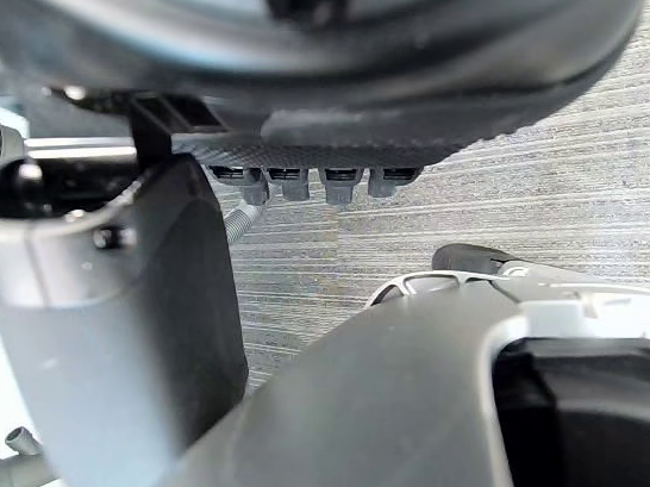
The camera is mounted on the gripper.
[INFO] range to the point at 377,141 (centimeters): 6.7
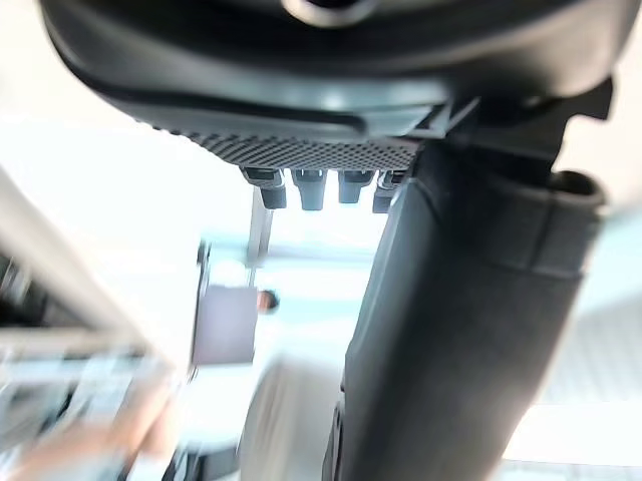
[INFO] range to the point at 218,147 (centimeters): 7.9
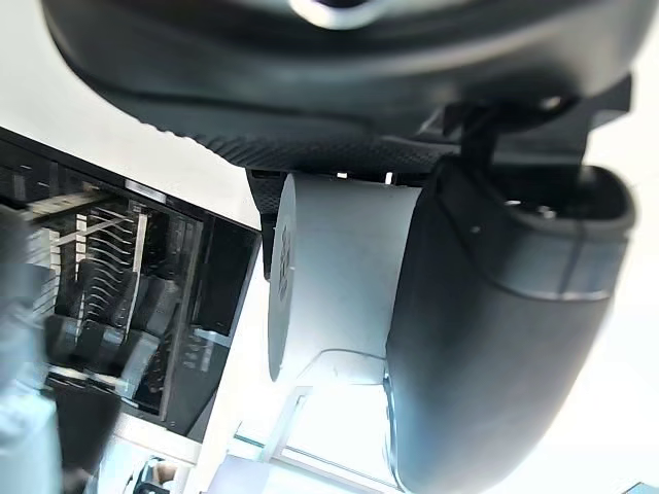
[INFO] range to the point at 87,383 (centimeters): 16.4
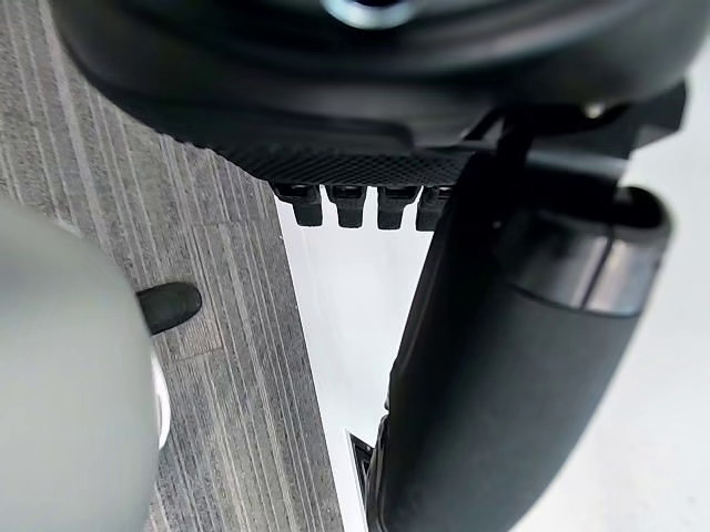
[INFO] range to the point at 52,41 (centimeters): 46.3
